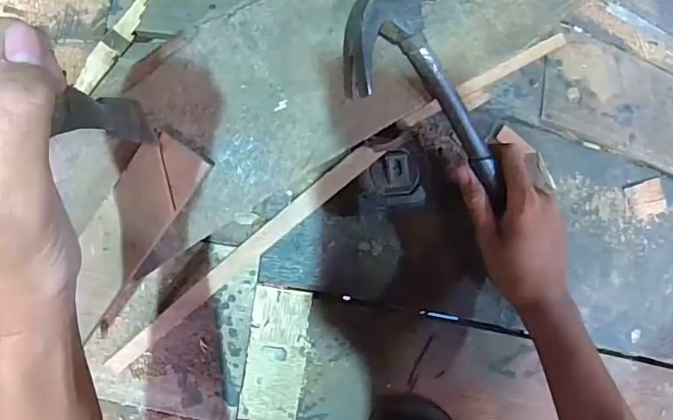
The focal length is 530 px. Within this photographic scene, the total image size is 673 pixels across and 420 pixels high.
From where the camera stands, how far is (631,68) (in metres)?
0.48

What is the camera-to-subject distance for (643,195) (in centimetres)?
47.7

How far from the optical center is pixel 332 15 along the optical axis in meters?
0.38

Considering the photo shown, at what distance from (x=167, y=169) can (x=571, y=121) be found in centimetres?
37.5

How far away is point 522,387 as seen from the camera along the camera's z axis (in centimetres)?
49.5

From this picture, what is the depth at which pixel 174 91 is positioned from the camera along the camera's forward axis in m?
0.38

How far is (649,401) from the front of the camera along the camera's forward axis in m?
0.50

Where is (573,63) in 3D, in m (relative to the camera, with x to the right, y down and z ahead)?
(0.237, -0.153, 0.472)

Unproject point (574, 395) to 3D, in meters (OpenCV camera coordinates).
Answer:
(0.183, 0.122, 0.347)

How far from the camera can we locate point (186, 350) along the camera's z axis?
464 millimetres

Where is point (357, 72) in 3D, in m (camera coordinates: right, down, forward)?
(0.017, -0.091, 0.342)

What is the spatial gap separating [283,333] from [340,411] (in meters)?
0.10

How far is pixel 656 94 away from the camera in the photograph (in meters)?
0.48

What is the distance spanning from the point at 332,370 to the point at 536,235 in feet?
0.74

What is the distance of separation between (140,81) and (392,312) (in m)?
0.29

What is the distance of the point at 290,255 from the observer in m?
0.47
